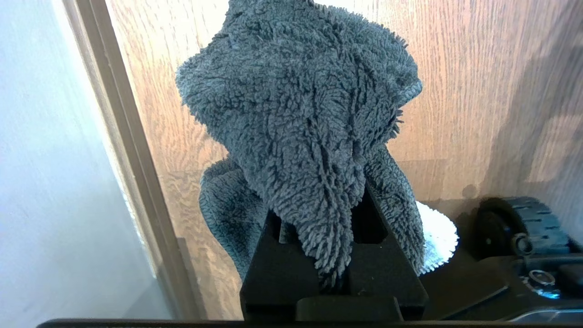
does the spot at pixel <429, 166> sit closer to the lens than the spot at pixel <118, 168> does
nope
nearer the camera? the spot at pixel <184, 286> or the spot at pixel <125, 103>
the spot at pixel <125, 103>
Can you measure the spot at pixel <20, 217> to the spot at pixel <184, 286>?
382 millimeters
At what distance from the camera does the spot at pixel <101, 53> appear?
391 millimeters
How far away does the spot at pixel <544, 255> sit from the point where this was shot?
383 millimeters
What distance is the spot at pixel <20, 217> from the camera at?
288 millimeters
